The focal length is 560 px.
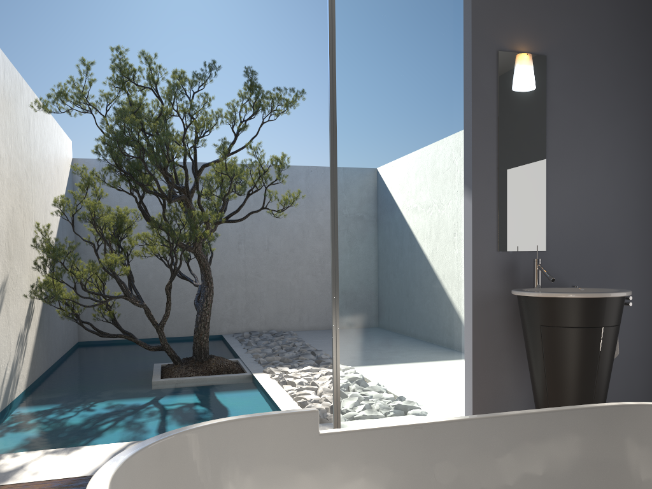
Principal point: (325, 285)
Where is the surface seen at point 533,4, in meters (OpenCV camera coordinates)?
(1.34, -1.82, 3.64)

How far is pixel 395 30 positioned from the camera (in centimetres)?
351

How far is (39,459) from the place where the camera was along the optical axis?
3.39 metres

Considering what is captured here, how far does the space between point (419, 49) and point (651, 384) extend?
2.83 meters

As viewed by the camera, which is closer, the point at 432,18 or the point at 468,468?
the point at 468,468

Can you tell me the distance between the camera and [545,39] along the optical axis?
367cm

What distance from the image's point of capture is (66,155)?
7897 millimetres

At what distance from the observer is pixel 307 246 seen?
9434 mm

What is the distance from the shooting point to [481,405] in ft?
11.9

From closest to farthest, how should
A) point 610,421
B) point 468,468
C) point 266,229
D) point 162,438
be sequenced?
point 162,438 < point 468,468 < point 610,421 < point 266,229

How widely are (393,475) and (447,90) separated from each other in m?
2.68

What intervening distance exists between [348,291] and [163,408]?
2184 mm

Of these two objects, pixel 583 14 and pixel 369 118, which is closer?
pixel 369 118

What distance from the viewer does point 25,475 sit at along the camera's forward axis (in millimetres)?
3129

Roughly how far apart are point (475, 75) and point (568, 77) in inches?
27.3

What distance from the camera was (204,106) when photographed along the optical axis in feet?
17.6

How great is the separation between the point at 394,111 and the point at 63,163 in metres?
5.75

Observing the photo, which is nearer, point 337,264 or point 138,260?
point 337,264

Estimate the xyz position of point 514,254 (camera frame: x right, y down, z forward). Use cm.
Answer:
(123, -20, 367)

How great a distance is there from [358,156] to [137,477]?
8.37ft

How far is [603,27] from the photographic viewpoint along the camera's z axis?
3790 mm

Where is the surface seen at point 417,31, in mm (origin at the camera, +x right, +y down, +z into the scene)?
(575, -1598, 3546)

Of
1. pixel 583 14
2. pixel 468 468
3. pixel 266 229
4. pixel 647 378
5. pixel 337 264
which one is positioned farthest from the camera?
pixel 266 229
